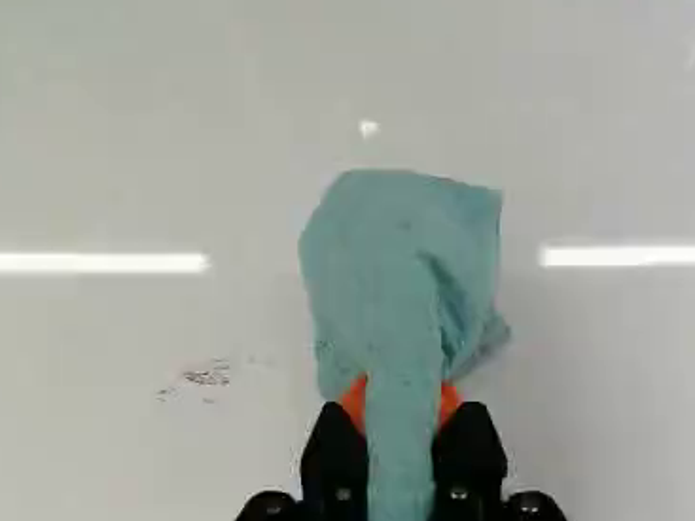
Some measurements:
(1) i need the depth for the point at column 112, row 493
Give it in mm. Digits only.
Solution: 277
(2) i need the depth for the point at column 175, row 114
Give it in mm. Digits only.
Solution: 395
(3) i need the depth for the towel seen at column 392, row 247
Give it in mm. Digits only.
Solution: 147
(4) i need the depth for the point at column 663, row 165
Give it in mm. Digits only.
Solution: 322
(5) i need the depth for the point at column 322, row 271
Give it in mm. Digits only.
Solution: 161
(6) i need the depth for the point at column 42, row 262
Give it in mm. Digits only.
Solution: 353
